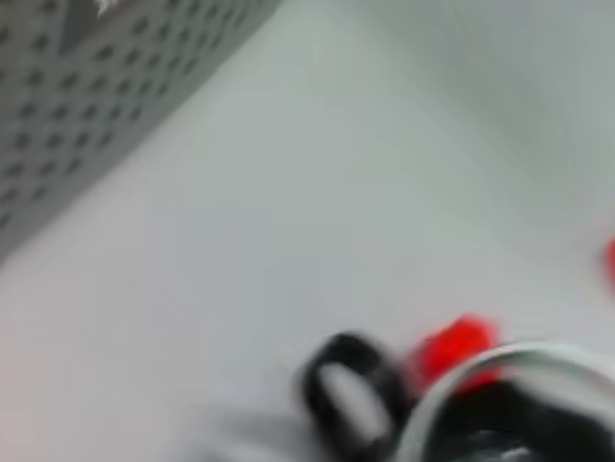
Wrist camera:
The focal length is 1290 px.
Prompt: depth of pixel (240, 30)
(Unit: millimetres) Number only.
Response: 342

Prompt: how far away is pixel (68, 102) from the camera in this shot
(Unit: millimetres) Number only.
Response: 265

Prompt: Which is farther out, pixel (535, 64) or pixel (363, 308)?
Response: pixel (535, 64)

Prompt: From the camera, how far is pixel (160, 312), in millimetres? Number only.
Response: 312

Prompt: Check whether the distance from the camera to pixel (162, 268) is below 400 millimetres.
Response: Yes.

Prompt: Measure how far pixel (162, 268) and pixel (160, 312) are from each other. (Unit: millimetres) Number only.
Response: 12

